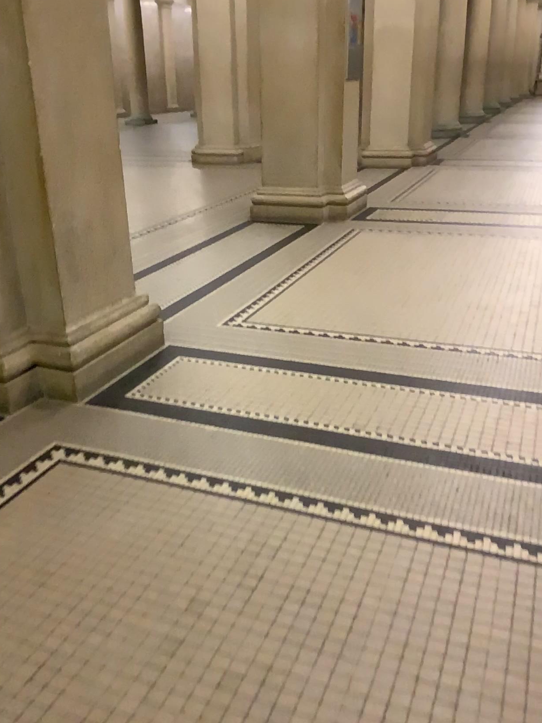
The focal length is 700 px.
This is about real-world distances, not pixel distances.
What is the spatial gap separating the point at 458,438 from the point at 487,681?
3.65 feet

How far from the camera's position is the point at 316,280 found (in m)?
4.52

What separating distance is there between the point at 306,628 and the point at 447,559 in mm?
457

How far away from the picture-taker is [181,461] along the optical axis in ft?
7.97

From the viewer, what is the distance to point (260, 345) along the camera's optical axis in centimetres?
347

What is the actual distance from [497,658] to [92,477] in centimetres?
137

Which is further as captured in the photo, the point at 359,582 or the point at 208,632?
the point at 359,582

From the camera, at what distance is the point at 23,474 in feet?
7.74

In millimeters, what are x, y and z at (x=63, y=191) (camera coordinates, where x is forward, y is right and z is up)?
(2713, -815, 668)

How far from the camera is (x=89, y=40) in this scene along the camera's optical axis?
2729 mm

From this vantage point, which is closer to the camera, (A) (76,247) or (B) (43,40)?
(B) (43,40)

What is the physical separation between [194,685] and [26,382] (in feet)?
5.42

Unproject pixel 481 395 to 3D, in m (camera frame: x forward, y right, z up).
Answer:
(2.87, 0.86, -0.14)

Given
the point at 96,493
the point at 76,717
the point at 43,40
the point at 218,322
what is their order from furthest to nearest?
the point at 218,322 → the point at 43,40 → the point at 96,493 → the point at 76,717

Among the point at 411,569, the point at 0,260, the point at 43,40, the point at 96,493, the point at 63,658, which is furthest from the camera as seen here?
the point at 0,260

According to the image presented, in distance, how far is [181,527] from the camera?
2.06 metres

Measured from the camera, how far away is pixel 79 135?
2.76m

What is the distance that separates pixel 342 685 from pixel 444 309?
2727mm

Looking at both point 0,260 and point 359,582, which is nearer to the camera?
point 359,582

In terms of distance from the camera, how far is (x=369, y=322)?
375cm

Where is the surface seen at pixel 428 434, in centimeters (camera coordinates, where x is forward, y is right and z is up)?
(257, 58, -27)

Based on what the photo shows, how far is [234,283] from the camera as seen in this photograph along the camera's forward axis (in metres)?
4.48

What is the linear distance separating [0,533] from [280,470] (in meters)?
0.90
